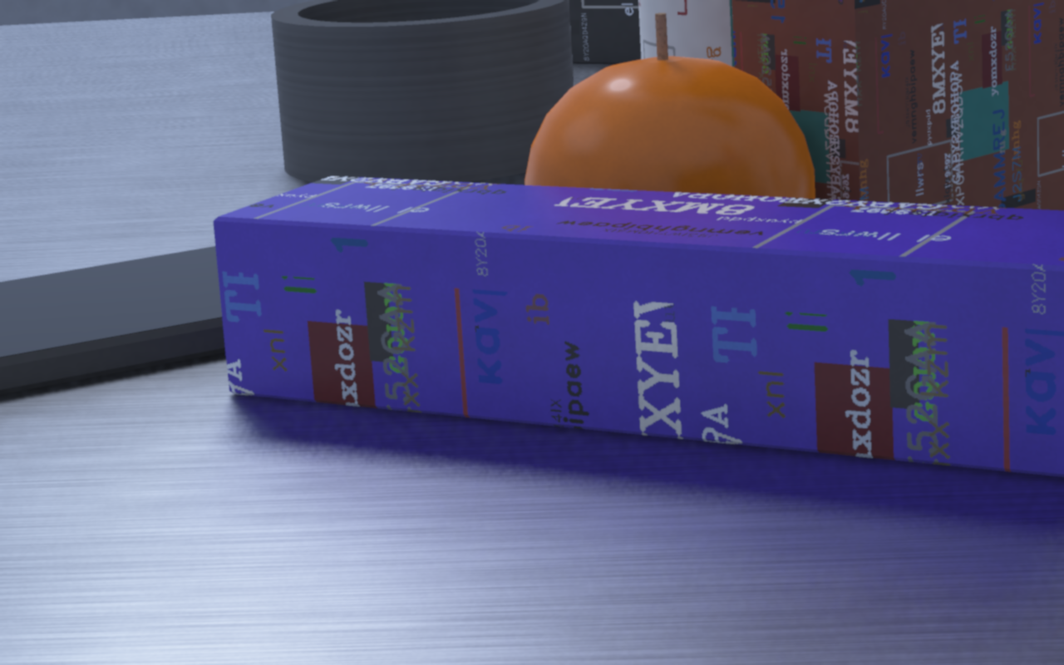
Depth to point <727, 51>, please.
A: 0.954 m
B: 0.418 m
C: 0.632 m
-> C
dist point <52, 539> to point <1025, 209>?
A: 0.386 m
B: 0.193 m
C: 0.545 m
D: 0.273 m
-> B
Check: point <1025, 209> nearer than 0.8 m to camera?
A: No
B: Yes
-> B
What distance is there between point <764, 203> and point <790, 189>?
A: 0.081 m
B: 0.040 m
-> B
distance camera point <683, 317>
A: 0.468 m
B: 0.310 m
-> A
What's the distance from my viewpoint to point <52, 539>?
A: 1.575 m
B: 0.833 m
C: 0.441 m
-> C
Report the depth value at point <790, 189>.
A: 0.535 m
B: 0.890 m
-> A
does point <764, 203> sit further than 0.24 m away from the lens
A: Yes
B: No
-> A
